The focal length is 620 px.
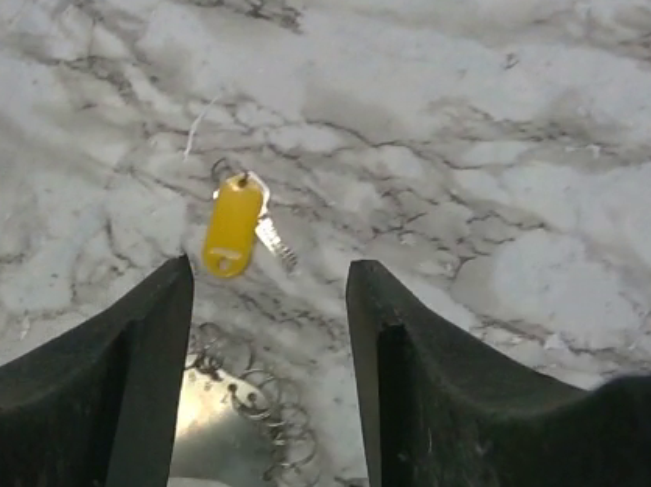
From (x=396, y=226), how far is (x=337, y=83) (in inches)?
2.98

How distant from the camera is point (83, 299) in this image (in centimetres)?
29.0

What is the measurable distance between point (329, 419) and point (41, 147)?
193 mm

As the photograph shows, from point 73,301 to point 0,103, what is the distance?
0.11 meters

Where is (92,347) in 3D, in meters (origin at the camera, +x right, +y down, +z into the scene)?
(-0.034, 0.015, 0.089)

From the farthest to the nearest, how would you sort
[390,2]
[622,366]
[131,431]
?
[390,2] → [622,366] → [131,431]

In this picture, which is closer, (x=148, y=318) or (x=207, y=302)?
(x=148, y=318)

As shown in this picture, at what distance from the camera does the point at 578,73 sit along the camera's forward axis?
29.3 cm

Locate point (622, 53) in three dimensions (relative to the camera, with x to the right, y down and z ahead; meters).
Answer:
(0.143, -0.092, 0.293)

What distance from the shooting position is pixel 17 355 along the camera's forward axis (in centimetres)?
28.8

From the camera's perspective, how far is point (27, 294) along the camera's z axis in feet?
0.95

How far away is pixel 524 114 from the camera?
0.29 metres

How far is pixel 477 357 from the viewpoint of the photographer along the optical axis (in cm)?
8.8

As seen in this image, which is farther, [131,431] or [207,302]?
[207,302]

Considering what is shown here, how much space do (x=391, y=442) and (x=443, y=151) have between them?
219mm

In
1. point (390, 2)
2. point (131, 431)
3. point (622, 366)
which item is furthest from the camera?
point (390, 2)

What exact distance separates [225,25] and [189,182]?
83 millimetres

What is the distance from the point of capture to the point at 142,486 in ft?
0.31

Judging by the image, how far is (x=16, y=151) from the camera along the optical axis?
0.979 feet

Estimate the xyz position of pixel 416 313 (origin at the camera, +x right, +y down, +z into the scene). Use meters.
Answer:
(0.015, 0.012, 0.107)

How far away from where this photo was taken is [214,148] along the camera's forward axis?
0.968 feet

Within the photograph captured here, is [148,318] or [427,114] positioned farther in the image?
[427,114]

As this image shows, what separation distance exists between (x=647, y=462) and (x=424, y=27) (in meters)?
0.29
